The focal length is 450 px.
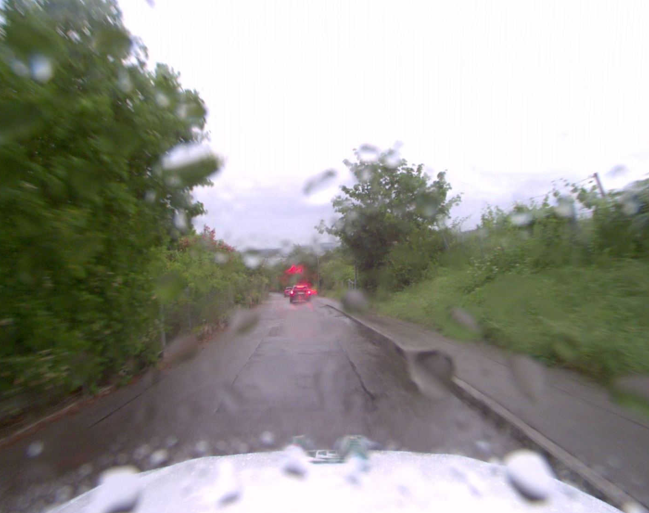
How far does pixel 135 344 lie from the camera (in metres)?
6.54

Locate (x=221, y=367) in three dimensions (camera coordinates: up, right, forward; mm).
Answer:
(-1978, -1859, 8029)

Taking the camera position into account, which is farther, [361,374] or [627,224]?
[627,224]

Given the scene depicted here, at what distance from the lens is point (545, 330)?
275 inches

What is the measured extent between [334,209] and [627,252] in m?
14.2

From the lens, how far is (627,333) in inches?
213

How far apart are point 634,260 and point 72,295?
333 inches

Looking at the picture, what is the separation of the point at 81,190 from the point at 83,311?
214 cm

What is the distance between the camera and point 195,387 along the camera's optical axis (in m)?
6.48

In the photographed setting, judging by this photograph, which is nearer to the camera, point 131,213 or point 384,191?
point 131,213

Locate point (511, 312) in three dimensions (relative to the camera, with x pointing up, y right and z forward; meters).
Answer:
(-1.10, 3.70, 8.88)

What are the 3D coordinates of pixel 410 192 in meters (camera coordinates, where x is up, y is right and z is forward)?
(3.28, 4.56, 23.96)

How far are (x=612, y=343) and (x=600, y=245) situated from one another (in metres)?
4.96

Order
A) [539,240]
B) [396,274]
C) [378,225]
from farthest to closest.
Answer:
[378,225], [396,274], [539,240]

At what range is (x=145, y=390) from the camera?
6.48 m

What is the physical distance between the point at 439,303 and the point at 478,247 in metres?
6.00

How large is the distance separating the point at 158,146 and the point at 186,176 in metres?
2.64

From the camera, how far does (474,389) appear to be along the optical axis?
548 centimetres

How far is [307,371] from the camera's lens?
24.5 feet

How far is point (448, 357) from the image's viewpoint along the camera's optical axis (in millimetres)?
7622

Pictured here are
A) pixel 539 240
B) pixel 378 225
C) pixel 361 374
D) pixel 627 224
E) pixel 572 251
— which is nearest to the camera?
pixel 361 374

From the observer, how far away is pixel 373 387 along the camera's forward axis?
249 inches

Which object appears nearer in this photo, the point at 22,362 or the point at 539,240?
the point at 22,362
